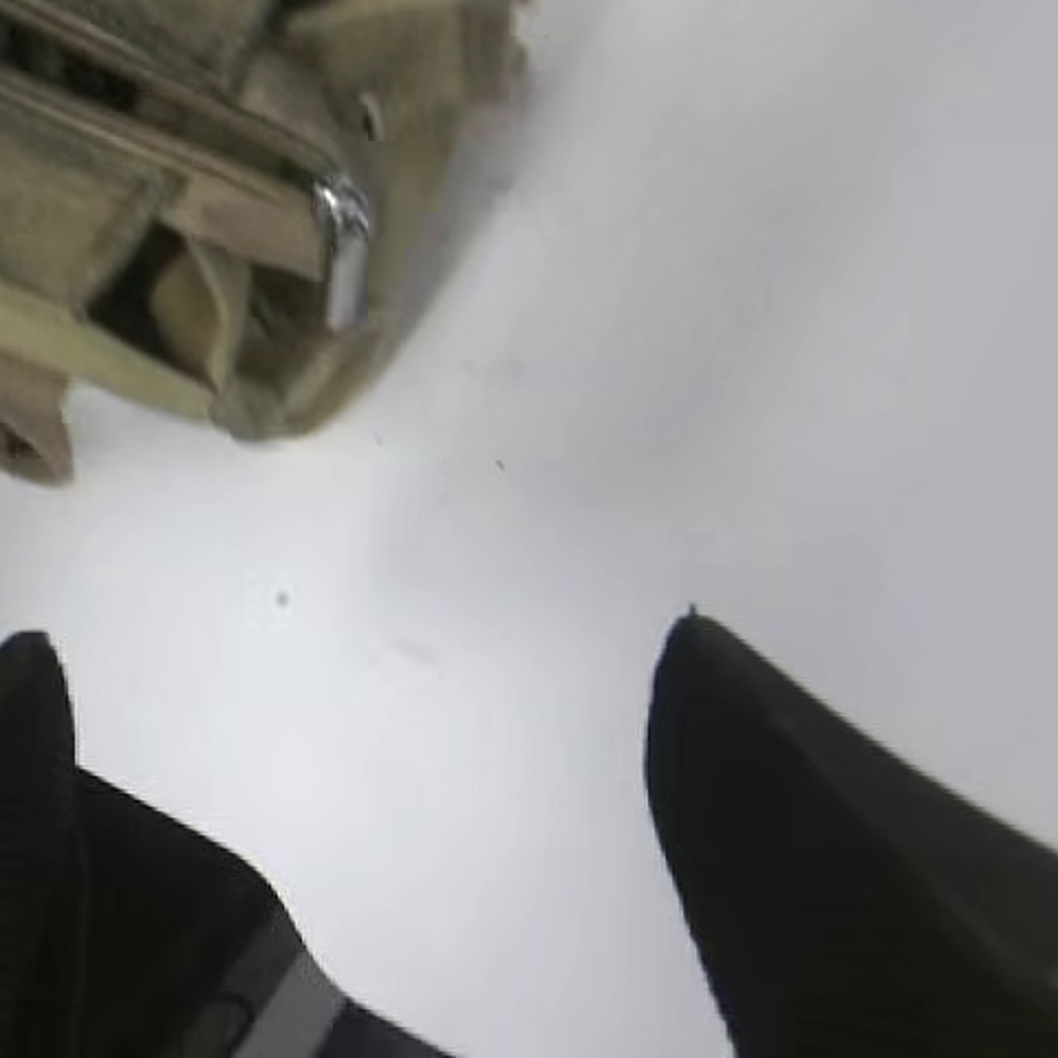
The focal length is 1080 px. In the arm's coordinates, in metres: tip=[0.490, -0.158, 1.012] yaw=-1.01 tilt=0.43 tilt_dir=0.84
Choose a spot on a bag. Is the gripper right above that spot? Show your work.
Bag: at (150, 199)
Going straight down, the gripper lands at: (439, 556)
Error right in the picture ≈ -0.041 m
Error up in the picture ≈ 0.073 m
Picture right, in the arm's axes = (cos(yaw), sin(yaw)) = (cos(-1.01), sin(-1.01)) = (0.532, -0.847)
Picture up, in the arm's axes = (-sin(yaw), cos(yaw)) = (0.847, 0.532)
Move = error right × picture right + error up × picture up = -0.041 × (0.532, -0.847) + 0.073 × (0.847, 0.532) = (0.040, 0.074) m
Target = tip + move = (0.490, -0.158) + (0.040, 0.074) = (0.530, -0.084) m
Distance to move = √(0.040² + 0.074²) = 0.084 m
Lined up (within 0.02 m)? 0.084 ≥ 0.02, so no
